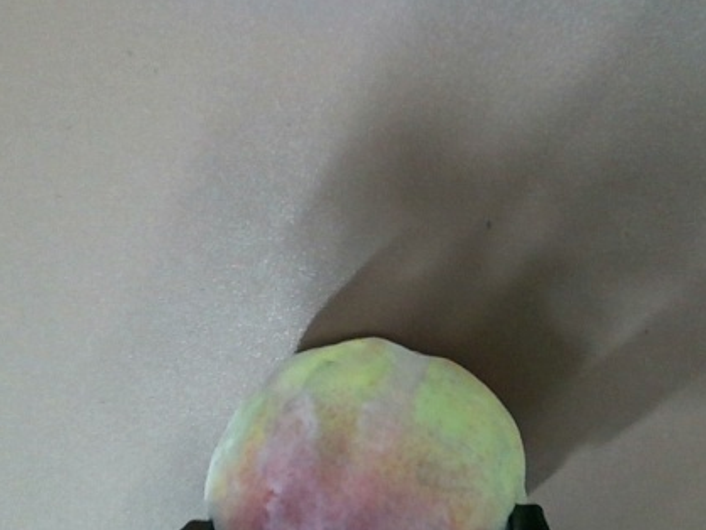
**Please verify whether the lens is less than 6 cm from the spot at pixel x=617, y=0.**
No

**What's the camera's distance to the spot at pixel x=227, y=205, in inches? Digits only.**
7

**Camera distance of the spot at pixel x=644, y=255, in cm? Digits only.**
15

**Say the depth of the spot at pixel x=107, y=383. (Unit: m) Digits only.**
0.21

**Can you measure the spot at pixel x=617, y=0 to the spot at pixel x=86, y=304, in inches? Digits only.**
6

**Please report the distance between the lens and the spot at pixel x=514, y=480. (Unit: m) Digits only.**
0.14

